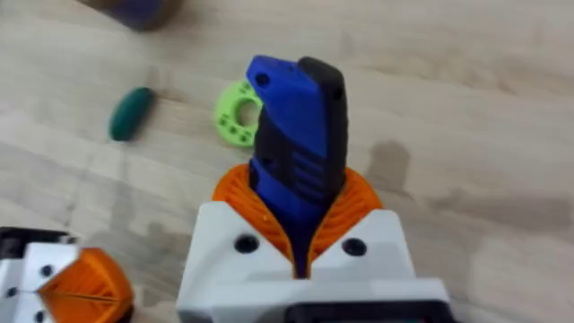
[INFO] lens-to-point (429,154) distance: 0.37 m.
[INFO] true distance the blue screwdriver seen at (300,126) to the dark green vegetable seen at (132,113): 0.40 m.
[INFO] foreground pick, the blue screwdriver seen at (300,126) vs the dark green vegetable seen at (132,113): The blue screwdriver.
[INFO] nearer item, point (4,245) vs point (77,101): Point (4,245).
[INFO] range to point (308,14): 0.44 m.
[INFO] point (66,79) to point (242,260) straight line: 0.59 m.
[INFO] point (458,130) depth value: 0.37 m.
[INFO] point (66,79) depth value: 0.55 m.
